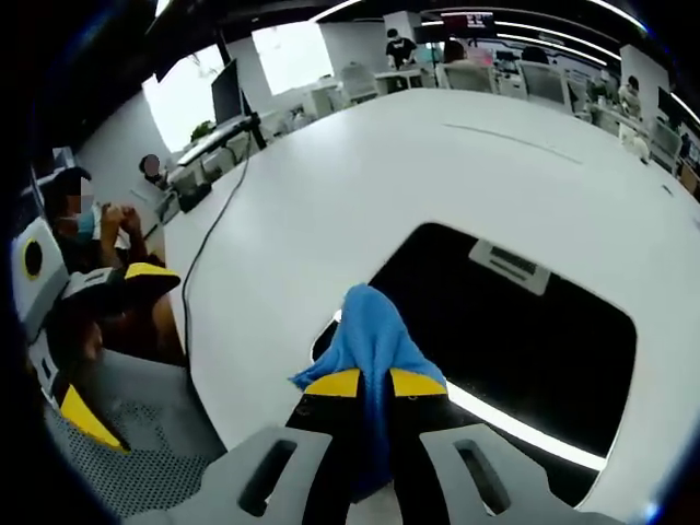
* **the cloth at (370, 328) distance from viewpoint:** 122 millimeters
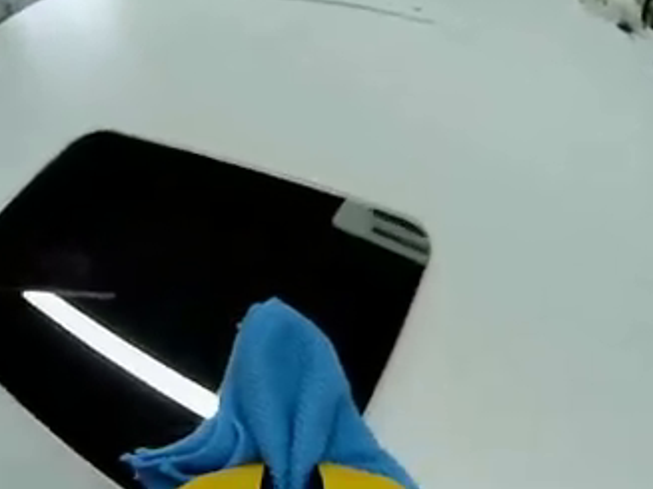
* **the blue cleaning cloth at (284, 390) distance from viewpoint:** 116 millimeters
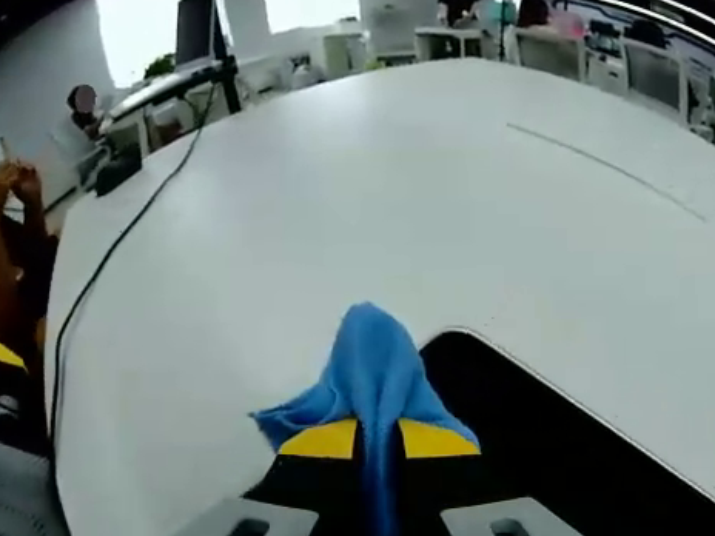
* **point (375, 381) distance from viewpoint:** 115 millimeters
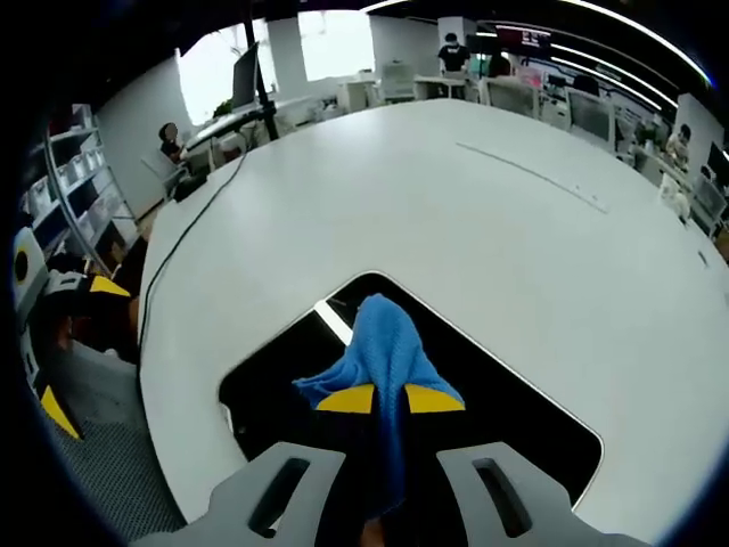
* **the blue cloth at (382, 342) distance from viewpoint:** 119 millimeters
